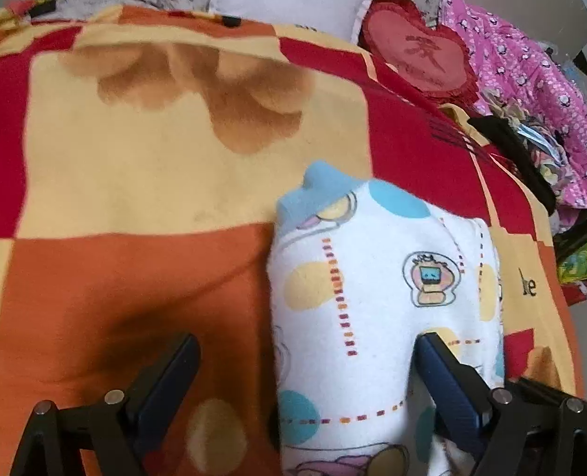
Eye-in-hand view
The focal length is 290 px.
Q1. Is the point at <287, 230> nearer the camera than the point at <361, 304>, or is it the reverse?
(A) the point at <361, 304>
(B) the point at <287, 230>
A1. A

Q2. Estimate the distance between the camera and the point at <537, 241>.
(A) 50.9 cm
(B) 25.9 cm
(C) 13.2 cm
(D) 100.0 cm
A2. B

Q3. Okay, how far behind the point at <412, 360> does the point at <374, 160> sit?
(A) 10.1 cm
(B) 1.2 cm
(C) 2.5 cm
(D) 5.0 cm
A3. A

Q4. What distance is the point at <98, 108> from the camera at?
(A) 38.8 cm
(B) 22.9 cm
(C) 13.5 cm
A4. C

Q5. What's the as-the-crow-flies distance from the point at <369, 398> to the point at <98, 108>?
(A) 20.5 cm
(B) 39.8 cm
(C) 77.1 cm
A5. A

